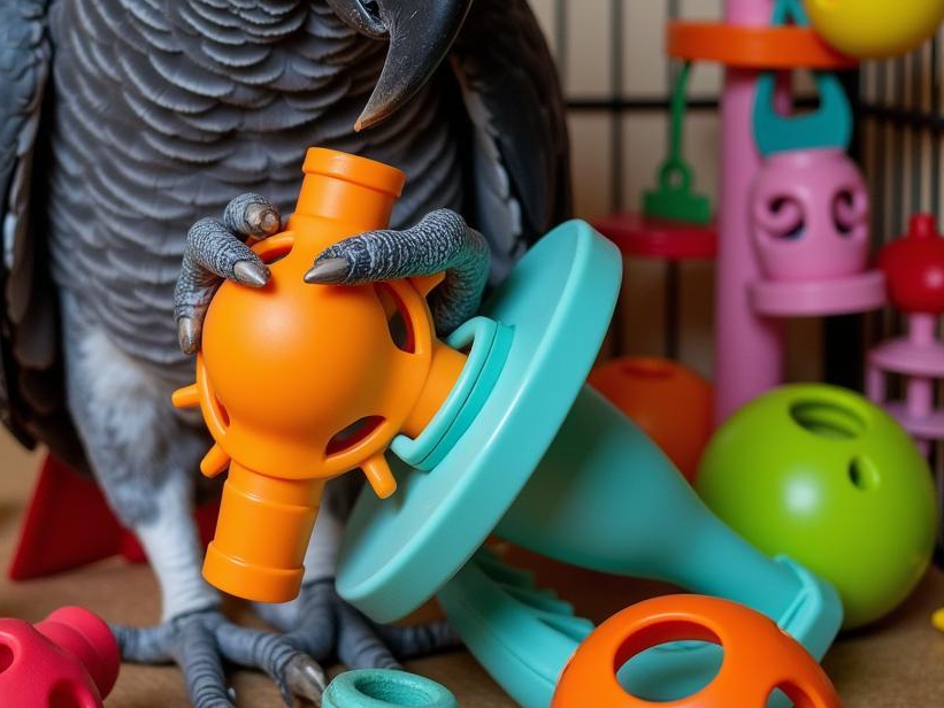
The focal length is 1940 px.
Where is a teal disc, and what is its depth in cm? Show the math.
Location: (494, 436)
Edges: (370, 616), (607, 241)
Span in pixels = √((607 - 370)² + (616 - 241)²) = 444 px
Actual span ≈ 10.0 cm
Depth = focal length · actual span / span in pixels = 1940 · 10.0 / 444 = 43.7 cm
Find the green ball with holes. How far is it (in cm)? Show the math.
Location: (827, 491)
Edges: (733, 416), (923, 571)
Span in pixels = √((923 - 733)² + (571 - 416)²) = 245 px
Actual span ≈ 6.7 cm
Depth = focal length · actual span / span in pixels = 1940 · 6.7 / 245 = 53.1 cm
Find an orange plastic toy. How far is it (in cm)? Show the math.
Location: (309, 378)
Edges: (246, 597), (373, 162)
Span in pixels = √((373 - 246)² + (597 - 162)²) = 453 px
Actual span ≈ 10.4 cm
Depth = focal length · actual span / span in pixels = 1940 · 10.4 / 453 = 44.5 cm
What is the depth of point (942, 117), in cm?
66.7
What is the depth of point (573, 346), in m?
0.435
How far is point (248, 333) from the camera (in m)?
0.434
